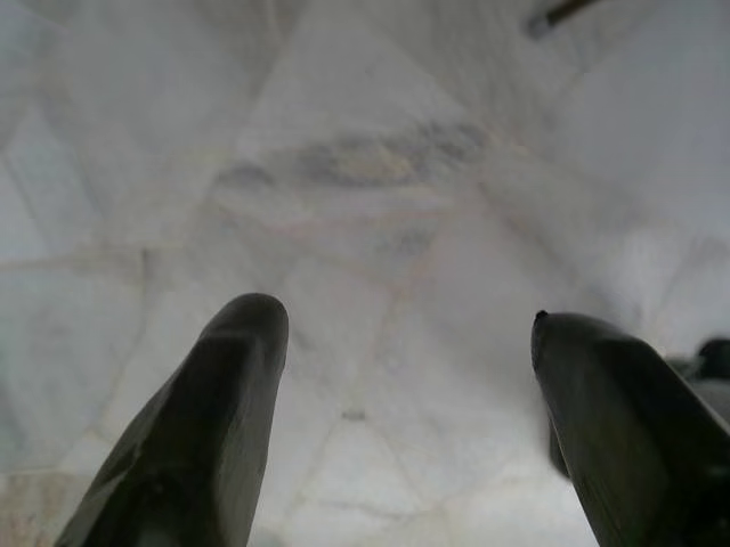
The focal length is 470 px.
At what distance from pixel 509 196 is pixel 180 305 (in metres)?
0.542

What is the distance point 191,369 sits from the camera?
0.229 ft

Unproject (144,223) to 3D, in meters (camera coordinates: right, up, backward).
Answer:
(-0.384, 0.088, -0.797)

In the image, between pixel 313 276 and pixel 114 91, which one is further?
pixel 114 91

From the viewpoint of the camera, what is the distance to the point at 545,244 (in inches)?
25.88

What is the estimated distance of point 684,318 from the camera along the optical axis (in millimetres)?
623

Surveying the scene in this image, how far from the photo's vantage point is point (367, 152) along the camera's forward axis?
2.298 ft

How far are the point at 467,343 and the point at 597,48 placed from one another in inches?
18.62

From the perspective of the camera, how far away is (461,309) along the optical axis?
0.658m

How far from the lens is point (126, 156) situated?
83.3 centimetres

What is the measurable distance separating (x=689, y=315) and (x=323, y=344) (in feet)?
1.680

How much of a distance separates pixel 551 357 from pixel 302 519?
697 millimetres

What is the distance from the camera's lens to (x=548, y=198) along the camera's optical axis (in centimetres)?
66.1

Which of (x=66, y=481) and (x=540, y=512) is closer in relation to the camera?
(x=540, y=512)

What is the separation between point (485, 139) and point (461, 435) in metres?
0.430

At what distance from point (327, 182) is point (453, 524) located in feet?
1.738

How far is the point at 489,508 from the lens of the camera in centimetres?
64.0

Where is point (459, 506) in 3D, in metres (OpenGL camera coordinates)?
(0.132, -0.327, -0.645)

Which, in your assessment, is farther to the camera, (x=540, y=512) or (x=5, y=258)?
(x=5, y=258)

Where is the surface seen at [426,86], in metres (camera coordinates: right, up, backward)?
(0.091, 0.285, -0.692)

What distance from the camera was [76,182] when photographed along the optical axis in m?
0.844
